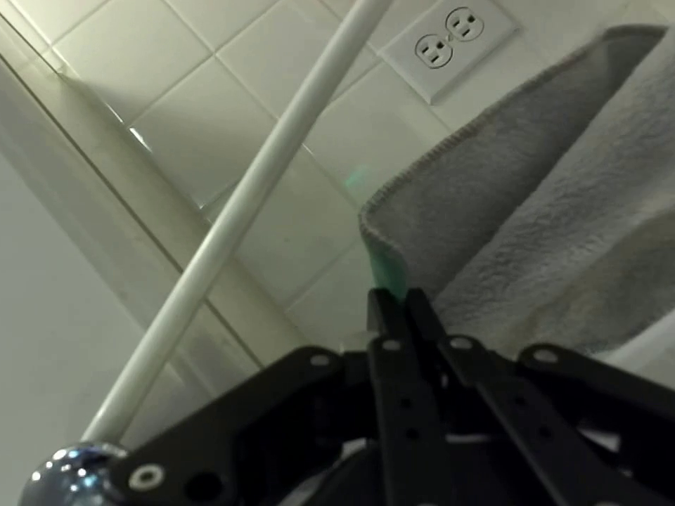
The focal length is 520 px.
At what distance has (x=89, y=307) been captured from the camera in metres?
0.131

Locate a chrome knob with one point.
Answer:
[69,482]

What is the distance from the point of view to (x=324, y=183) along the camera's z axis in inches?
18.30

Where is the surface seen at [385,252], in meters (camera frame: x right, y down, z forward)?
(0.015, 0.000, 0.167)

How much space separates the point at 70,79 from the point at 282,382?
1.555ft

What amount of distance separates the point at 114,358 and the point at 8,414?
3.1cm

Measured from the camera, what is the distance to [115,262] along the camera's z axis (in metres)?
0.135

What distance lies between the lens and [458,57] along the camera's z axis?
48.6 centimetres

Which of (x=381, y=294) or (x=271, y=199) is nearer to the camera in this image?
(x=381, y=294)

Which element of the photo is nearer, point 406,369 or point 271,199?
point 406,369

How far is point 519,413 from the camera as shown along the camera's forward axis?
9.5cm

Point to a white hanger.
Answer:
[246,204]

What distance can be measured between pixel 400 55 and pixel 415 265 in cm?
36.3

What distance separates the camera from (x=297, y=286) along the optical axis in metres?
0.449

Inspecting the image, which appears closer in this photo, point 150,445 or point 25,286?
point 150,445

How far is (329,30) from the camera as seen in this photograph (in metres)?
0.489

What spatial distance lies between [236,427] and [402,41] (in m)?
0.463

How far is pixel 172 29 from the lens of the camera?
0.485 meters

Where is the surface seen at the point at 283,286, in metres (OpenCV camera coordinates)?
(-0.047, 0.029, 0.449)
